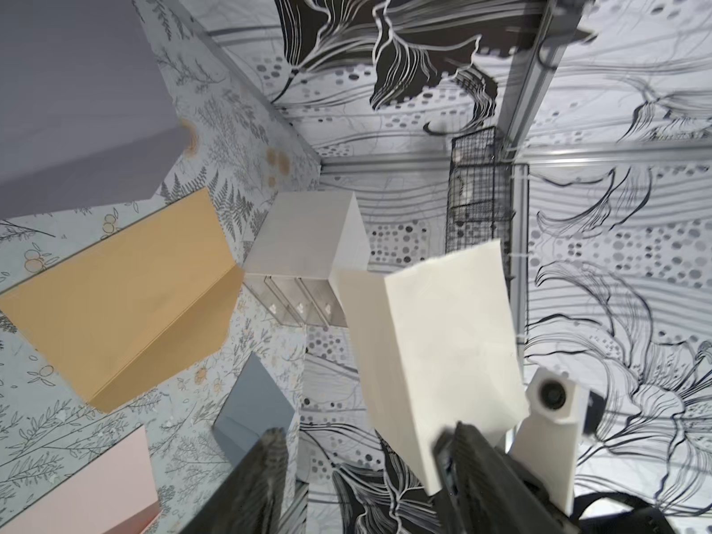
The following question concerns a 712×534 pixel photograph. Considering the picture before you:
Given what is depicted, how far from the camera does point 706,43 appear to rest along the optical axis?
353 mm

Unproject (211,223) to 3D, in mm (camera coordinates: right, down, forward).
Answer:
(-190, -54, 405)

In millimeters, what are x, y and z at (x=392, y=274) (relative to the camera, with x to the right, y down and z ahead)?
(20, 4, 162)

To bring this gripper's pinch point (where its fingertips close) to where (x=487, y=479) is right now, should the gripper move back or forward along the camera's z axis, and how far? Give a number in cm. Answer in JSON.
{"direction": "back", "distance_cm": 2.8}

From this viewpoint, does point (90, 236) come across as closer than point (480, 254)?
No

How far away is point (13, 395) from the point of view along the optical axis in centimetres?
23.2

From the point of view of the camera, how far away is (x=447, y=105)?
20.57 inches

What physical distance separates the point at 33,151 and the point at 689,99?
0.800 m

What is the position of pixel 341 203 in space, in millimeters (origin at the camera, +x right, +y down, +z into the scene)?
(-22, -96, 491)

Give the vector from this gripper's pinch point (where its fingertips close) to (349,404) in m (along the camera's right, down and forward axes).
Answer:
(-0.018, 0.254, 0.617)

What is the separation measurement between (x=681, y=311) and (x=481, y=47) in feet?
1.891

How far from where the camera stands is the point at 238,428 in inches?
18.49

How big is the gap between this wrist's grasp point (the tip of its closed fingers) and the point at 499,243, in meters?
0.156

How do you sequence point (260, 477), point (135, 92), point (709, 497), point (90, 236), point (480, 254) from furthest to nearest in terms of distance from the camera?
point (709, 497) → point (135, 92) → point (90, 236) → point (480, 254) → point (260, 477)

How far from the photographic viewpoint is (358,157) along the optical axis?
0.728 meters

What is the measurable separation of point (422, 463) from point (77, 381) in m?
0.296

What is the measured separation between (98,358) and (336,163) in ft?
1.951

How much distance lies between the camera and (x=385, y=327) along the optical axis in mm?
174

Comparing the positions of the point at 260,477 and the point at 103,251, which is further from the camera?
the point at 103,251

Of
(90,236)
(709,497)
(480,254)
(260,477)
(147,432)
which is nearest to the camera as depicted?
(260,477)

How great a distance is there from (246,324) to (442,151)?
0.528m

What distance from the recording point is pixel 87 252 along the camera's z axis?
27.3cm

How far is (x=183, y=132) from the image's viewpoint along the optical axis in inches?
14.13

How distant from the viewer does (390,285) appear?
16.1 centimetres

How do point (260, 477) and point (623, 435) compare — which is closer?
point (260, 477)

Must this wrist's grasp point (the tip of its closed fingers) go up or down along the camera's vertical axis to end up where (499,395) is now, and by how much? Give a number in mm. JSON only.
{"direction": "down", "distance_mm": 32}

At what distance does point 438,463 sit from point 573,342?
558mm
